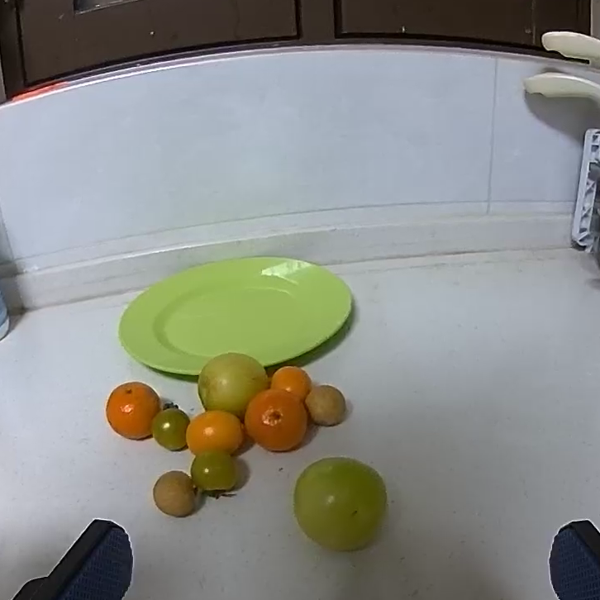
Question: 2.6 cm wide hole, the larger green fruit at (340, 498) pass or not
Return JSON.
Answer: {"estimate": false}

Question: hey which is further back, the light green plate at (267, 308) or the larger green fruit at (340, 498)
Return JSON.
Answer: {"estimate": "light green plate"}

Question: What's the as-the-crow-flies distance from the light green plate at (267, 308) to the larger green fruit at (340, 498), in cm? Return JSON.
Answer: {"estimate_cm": 27.7}

